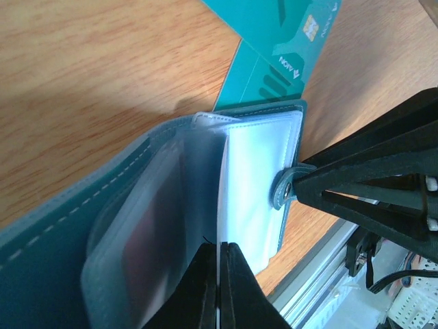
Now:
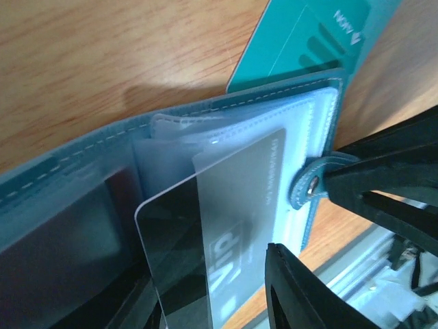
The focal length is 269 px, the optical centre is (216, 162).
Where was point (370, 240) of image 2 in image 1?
[328, 249]
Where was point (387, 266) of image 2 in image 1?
[346, 273]
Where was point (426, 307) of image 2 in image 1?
[387, 319]
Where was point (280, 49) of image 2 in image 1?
[241, 84]
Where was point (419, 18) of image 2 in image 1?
[334, 64]
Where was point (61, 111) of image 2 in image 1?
[87, 128]
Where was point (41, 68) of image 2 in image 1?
[78, 96]
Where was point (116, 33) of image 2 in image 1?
[130, 72]
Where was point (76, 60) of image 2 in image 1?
[102, 91]
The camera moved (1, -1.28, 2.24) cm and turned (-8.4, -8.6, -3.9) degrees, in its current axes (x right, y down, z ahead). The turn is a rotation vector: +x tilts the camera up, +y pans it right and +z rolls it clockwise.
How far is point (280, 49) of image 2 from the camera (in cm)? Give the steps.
Same point in image 1: (241, 84)
Lens distortion: small
Corrected for the turn = (241, 84) rotated by (8.4, 8.6, 3.9) degrees = (292, 40)
Parallax in x = 292 − 280 = 12 px
Pixels from centre = 292 − 216 = 76 px
Depth = (focal length × move right − pixels from centre × move ahead) / parallax = (269 × 1 − 76 × 2.24) / 12 = (269 − 170.24) / 12 = 98.76 / 12 = 8.2 cm
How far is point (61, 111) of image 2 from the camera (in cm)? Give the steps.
Same point in image 1: (87, 128)
Lens distortion: small
Corrected for the turn = (87, 128) rotated by (8.4, 8.6, 3.9) degrees = (134, 83)
Parallax in x = 134 − 61 = 73 px
Pixels from centre = 134 − 216 = -82 px
Depth = (focal length × move right − pixels from centre × move ahead) / parallax = (269 × 1 − (-82) × 2.24) / 73 = (269 − (-183.68)) / 73 = 452.68 / 73 = 6.2 cm
